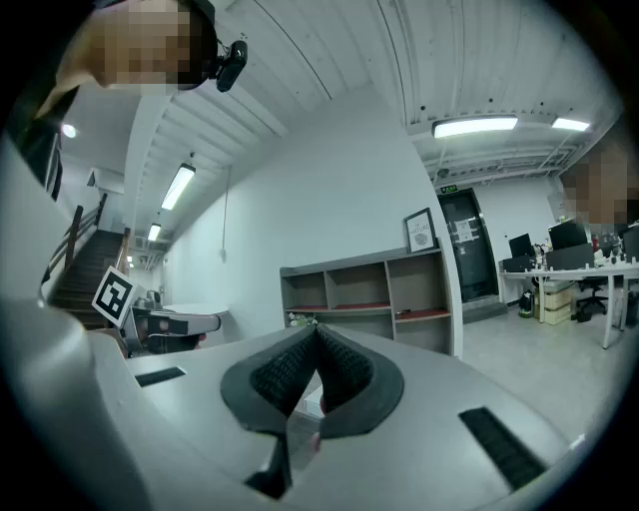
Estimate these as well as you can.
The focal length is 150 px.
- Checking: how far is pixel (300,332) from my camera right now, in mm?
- approximately 91 mm
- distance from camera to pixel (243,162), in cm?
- approximately 162.7 cm
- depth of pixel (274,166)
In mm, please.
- approximately 1308 mm
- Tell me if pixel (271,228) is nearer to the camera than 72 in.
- yes
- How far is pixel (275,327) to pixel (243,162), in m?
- approximately 1.922 m
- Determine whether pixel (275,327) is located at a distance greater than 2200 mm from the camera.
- no
